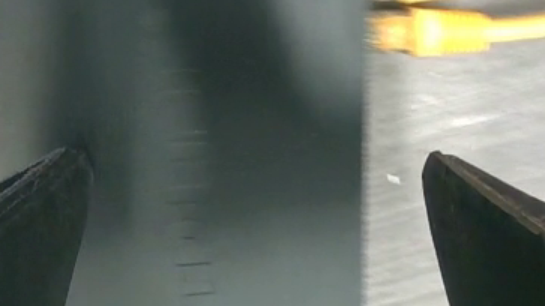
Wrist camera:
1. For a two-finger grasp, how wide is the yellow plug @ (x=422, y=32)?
1.3 centimeters
